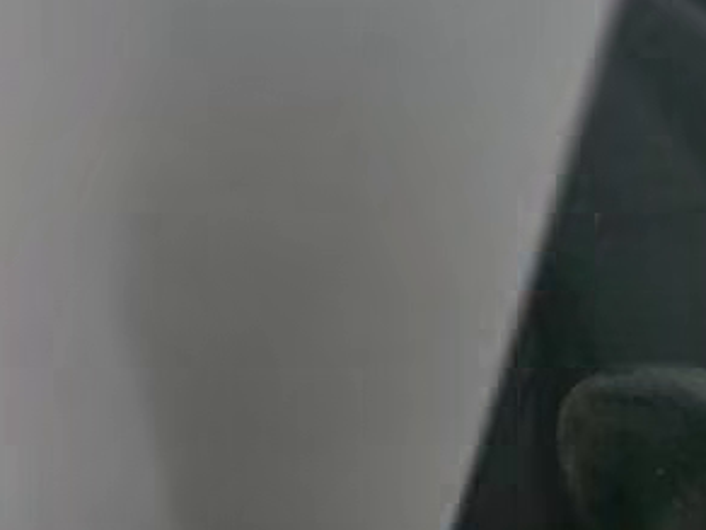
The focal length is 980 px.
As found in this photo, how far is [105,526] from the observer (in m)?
0.054

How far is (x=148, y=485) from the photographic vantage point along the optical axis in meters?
0.053

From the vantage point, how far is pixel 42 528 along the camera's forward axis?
54 millimetres

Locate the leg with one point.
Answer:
(211, 231)

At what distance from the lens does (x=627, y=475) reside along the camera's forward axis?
0.090 m

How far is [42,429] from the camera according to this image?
5.3 centimetres

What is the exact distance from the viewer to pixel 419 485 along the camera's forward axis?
0.060 m
